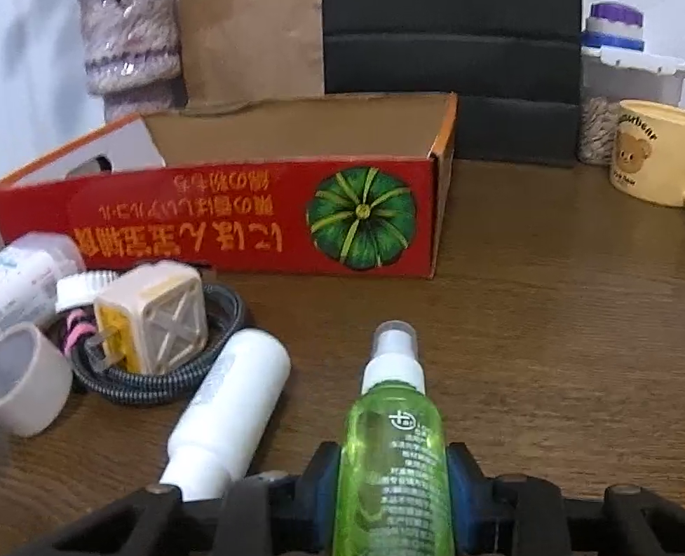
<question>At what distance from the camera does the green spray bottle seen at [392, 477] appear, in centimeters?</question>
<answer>11.6 centimeters</answer>
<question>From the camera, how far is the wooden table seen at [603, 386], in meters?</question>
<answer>0.204 meters</answer>
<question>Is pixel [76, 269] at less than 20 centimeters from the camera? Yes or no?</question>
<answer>no</answer>
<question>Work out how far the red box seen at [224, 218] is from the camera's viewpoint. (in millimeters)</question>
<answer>302 millimeters</answer>
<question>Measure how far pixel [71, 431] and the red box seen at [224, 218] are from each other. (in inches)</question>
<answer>5.9 inches</answer>
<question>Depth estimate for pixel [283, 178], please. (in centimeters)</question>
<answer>28.1 centimeters</answer>
